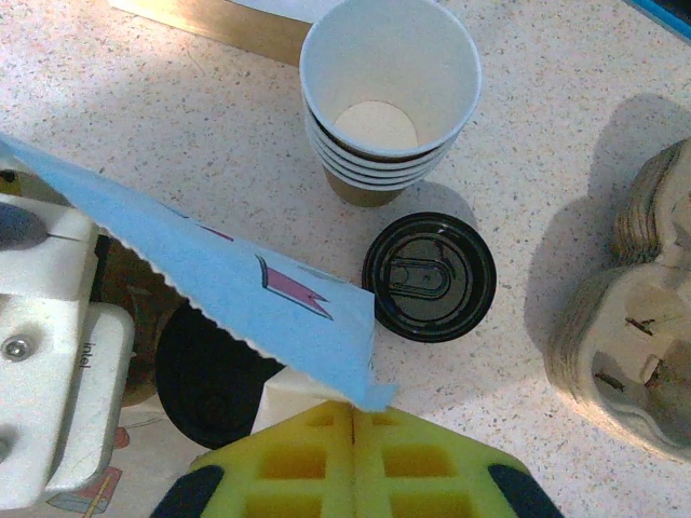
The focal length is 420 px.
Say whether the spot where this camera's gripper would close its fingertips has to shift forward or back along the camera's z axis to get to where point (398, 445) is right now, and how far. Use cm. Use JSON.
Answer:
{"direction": "back", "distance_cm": 2.2}

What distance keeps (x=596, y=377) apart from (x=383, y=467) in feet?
0.923

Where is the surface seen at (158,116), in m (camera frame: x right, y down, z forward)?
(-0.154, -0.120, 0.343)

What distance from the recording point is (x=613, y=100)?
0.363 metres

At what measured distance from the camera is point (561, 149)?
354 mm

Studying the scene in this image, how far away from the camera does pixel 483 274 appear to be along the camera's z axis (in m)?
0.290

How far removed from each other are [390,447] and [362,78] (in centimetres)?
24.0

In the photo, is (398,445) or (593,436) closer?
(398,445)

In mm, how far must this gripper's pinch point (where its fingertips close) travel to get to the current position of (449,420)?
249

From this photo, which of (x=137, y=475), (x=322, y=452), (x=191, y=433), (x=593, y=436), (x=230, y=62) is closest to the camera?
(x=322, y=452)

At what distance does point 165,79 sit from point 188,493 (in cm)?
36.8

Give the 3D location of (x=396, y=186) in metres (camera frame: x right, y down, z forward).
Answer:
(0.029, -0.045, 0.245)

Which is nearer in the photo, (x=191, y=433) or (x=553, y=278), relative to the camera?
(x=191, y=433)

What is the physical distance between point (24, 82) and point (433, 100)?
333 millimetres

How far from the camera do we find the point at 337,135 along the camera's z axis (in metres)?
0.200

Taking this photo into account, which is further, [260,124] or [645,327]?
[260,124]

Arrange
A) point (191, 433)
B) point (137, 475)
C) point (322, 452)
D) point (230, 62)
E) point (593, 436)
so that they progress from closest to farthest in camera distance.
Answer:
point (322, 452), point (191, 433), point (137, 475), point (593, 436), point (230, 62)

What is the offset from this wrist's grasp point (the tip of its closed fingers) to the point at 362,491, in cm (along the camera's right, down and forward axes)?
(0.1, -0.3, -3.5)

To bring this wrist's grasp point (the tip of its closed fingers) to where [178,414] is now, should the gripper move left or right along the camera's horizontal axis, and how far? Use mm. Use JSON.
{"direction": "left", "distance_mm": 84}

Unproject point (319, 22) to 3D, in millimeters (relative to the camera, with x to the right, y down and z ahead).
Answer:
(-14, -117, 203)

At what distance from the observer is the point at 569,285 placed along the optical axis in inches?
13.21

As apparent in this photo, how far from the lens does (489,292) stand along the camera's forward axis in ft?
0.935

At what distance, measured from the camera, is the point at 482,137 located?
352 mm

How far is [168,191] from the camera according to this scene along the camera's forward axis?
1.093 ft

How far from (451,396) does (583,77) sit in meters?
0.297

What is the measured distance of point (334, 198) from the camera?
0.338 metres

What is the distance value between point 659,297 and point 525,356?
98mm
